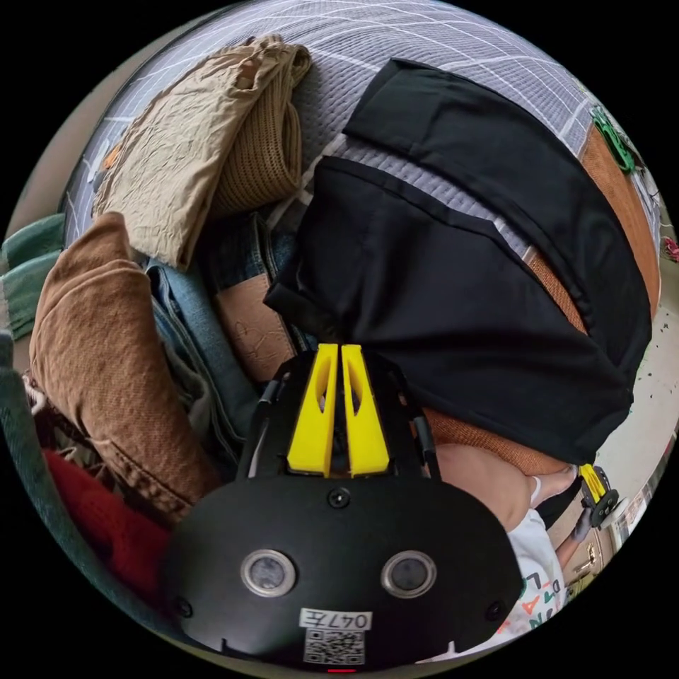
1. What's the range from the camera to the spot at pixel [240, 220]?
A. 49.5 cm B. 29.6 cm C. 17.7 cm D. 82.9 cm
C
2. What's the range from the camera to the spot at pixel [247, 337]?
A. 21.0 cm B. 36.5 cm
A
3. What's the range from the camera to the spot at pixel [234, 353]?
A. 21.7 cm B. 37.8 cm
A
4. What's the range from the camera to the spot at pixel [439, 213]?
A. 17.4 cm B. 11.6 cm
A
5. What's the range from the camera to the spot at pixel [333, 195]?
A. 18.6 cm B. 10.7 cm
A
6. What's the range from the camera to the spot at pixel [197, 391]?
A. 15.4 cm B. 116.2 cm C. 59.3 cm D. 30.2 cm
A
